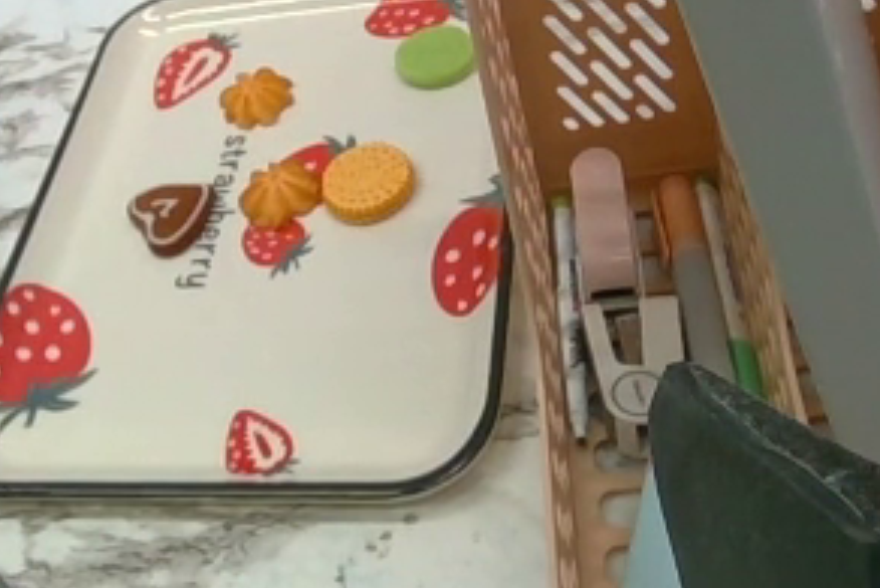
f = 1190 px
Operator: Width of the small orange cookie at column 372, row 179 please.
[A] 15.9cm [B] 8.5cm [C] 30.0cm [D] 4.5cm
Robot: [D] 4.5cm
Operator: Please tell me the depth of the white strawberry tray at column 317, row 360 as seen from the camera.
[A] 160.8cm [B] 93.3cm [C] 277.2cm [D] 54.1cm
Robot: [D] 54.1cm
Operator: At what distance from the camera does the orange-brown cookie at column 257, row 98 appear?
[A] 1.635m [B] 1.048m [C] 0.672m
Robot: [C] 0.672m
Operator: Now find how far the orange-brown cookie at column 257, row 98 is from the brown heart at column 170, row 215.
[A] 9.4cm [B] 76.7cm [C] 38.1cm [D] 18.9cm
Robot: [A] 9.4cm
